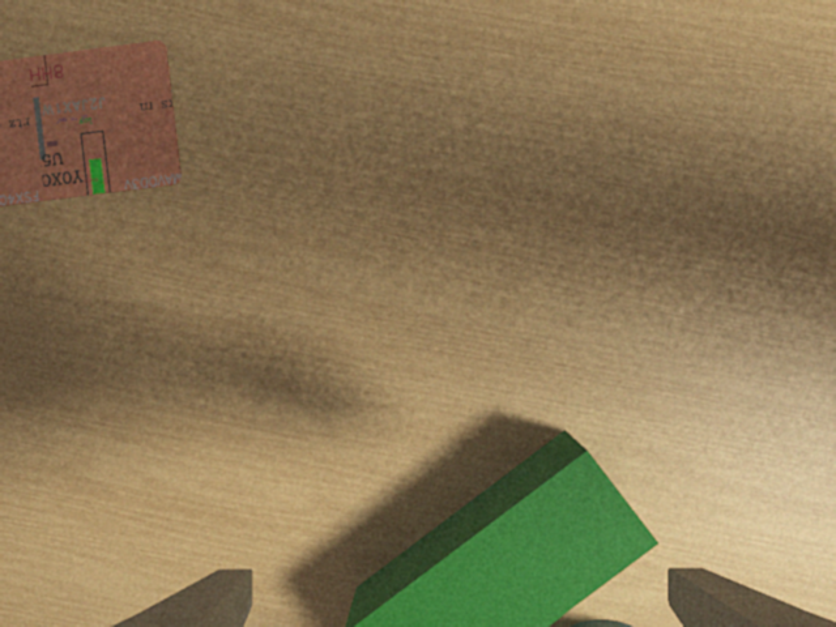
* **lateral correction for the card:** left
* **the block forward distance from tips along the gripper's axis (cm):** 6.3
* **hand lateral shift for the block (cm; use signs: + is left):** -2.1
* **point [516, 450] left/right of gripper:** right
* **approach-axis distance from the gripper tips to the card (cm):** 10.2
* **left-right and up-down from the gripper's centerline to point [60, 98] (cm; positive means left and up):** (+14.2, +13.9)
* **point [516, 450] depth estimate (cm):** 23.4
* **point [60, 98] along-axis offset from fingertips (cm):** 10.2
